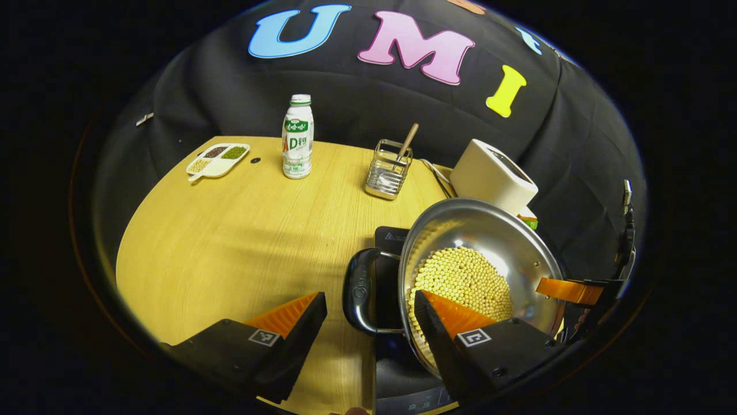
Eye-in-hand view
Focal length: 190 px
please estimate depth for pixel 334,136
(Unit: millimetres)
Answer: 575 mm
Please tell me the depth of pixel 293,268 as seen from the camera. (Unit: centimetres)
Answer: 23.4 cm
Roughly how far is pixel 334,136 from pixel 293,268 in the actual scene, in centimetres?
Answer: 51.1 cm
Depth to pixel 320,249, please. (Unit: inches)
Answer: 10.6 in
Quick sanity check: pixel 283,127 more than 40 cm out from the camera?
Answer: no
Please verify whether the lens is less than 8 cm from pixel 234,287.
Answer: no
